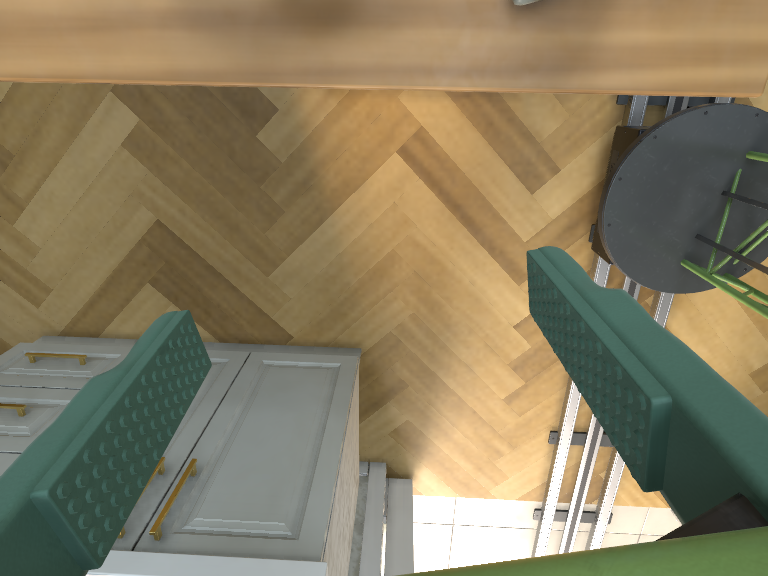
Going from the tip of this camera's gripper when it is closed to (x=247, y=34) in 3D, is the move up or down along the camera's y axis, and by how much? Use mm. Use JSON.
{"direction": "up", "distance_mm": 275}

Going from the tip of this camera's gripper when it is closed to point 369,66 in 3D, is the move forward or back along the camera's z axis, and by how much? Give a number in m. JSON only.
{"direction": "forward", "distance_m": 0.347}

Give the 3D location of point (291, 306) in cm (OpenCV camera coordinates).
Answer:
(-32.9, 6.6, 163.9)

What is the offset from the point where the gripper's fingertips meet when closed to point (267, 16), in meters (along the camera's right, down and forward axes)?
(-0.114, -0.290, 0.333)

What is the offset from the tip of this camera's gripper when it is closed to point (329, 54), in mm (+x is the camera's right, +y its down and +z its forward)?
(-51, -256, 345)

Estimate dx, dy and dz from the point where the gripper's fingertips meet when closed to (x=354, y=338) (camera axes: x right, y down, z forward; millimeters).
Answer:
(-100, 176, 1532)

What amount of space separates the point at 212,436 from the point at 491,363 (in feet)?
3.216

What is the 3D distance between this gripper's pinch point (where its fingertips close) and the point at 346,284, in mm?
1455

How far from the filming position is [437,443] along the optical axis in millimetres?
1849

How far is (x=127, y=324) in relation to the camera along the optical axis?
5.571 feet

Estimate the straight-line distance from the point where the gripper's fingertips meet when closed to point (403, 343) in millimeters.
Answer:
1545

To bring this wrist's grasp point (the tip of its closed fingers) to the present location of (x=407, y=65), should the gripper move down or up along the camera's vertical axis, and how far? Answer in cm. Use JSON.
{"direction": "up", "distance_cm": 24.4}

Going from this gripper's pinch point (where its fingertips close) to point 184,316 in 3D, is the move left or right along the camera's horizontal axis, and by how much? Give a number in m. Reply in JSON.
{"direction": "left", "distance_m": 0.054}

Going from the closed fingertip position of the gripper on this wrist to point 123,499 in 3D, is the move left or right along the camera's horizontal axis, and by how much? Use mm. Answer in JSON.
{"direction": "left", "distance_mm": 50}

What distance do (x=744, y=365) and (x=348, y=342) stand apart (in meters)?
1.422

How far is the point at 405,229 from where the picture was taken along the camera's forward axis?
1510 millimetres

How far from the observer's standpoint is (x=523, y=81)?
49.2cm

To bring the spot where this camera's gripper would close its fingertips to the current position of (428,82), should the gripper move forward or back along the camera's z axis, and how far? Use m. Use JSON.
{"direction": "forward", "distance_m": 0.351}

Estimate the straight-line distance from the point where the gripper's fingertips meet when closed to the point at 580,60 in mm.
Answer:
467

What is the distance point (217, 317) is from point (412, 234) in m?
0.767
